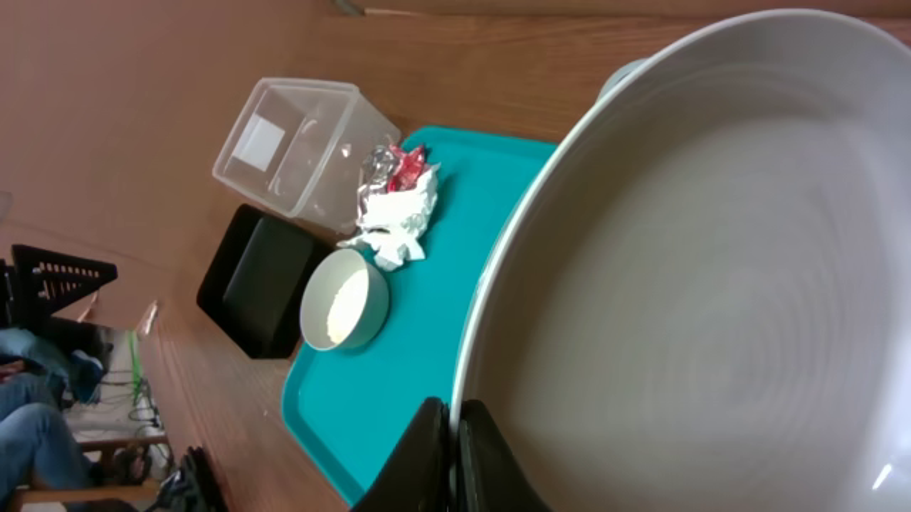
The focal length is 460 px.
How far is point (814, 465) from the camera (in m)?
0.154
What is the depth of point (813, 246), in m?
0.144
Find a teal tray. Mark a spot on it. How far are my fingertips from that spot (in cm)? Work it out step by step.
Where the fingertips would meet: pixel (450, 423), depth ≈ 9.5 cm
Teal tray: pixel (356, 393), depth ≈ 52.4 cm
Ahead = object depth - fingertip depth = 52.4 - 9.5 = 42.9 cm
Right of the fingertips ≈ -10.8 cm
Down from the fingertips ≈ 12.3 cm
Total distance = √(ahead² + right² + down²) = √(42.9² + (-10.8)² + 12.3²) = 45.9 cm
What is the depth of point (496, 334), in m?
0.112
